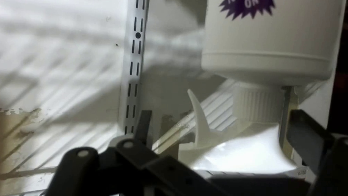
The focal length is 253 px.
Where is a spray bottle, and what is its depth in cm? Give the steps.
Pixel: (269, 36)
Edge pixels: (202, 52), (330, 74)
Apparent size = √((330 − 202)² + (74 − 52)²) = 130 px
Real size ≈ 7.2 cm
Distance = focal length × real size ÷ apparent size = 253 × 7.2 ÷ 130 = 14.0 cm
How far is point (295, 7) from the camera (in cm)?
13.0
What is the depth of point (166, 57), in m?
0.404
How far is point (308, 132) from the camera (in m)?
0.137
